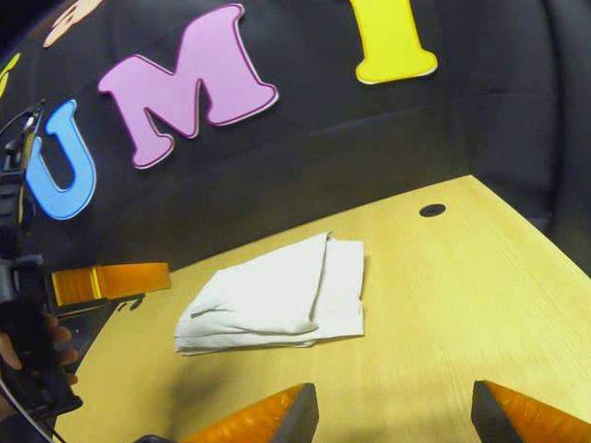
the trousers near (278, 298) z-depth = 0.458 m
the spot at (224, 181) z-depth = 0.715 m
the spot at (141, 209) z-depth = 0.754 m
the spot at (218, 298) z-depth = 0.574 m
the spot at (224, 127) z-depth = 0.632 m
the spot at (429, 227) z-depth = 0.539 m
